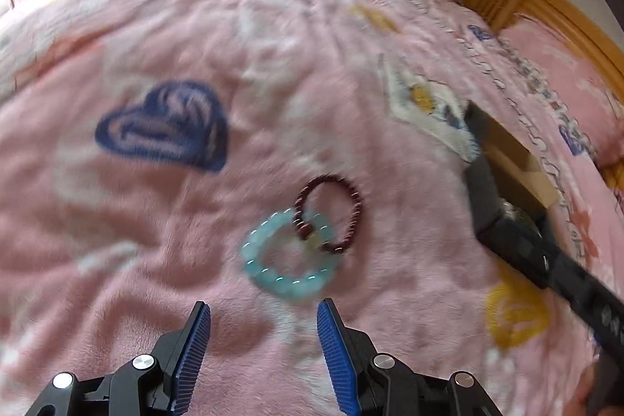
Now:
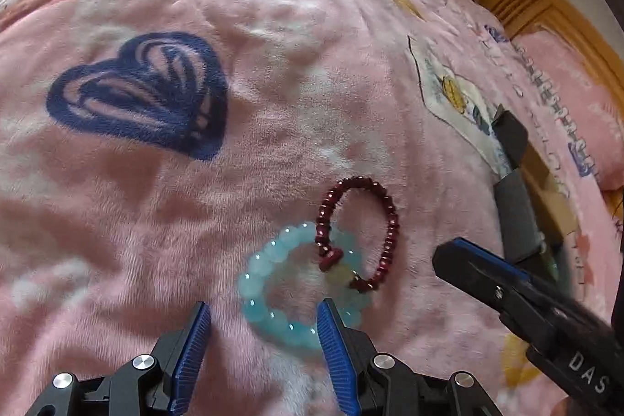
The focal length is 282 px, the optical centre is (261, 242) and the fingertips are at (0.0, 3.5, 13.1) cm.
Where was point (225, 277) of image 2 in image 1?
[232, 247]
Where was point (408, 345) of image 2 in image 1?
[379, 297]
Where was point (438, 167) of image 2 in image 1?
[397, 161]
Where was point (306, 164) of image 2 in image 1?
[288, 169]
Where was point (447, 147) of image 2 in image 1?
[408, 144]
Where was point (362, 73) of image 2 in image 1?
[331, 95]
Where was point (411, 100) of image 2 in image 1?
[373, 111]
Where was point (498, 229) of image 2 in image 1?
[467, 206]
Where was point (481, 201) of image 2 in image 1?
[445, 184]
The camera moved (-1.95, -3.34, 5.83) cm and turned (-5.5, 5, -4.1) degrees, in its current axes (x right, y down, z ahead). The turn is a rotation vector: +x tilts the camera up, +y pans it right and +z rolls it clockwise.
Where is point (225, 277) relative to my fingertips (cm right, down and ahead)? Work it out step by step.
In image 1: (232, 247)
Lens distortion: small
Corrected for the turn = (232, 247) rotated by (5.5, -5, 4.1) degrees = (207, 217)
Parallax in y = 217 - 277 = -60 px
Pixels from centre = 217 - 242 = -25 px
Depth = (focal length · move down - pixels from centre · move ahead) / parallax = (282 · (-3.34) - (-25) · 5.83) / (-60) = (-941.88 - (-145.75)) / (-60) = -796.13 / (-60) = 13.3 cm
Right of the camera = (x - centre x) · depth / focal length = (225 - 261) · 13.3 / 282 = -1.7 cm
Down from the camera = (y - centre y) · depth / focal length = (277 - 242) · 13.3 / 282 = 1.7 cm
From the fingertips = (right, down, depth) - fingertips = (-1.7, 1.7, 13.3) - (0.0, 3.5, 13.1) = (-1.7, -1.8, 0.2) cm
Between the fingers? maybe
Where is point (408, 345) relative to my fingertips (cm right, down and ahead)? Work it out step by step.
In image 1: (379, 297)
Lens distortion: too large to triangulate
Depth ≈ 14.0 cm
Right of the camera ≈ 8.6 cm
Down from the camera ≈ 6.0 cm
From the fingertips = (right, down, depth) - fingertips = (8.6, 6.0, 14.0) - (0.0, 3.5, 13.1) = (8.6, 2.5, 0.9) cm
Between the fingers? no
